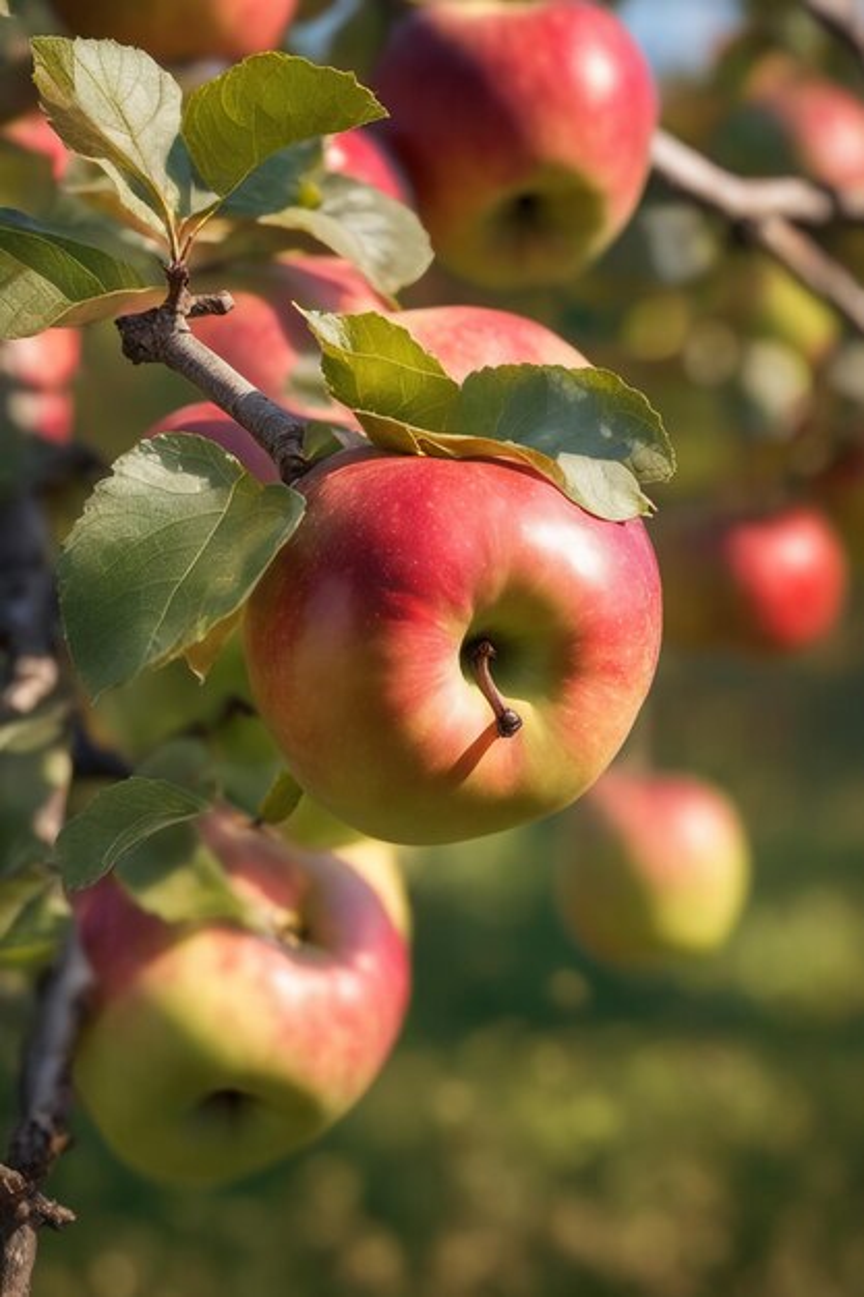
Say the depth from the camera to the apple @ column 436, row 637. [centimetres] 51.8 centimetres
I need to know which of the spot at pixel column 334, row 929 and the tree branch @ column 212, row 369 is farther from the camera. the spot at pixel column 334, row 929
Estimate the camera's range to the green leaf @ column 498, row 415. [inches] 20.8 inches
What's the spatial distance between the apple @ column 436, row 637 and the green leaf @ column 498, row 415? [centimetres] 4.1 centimetres
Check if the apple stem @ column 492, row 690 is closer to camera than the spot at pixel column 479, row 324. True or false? true
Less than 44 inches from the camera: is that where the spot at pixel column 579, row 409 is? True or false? true
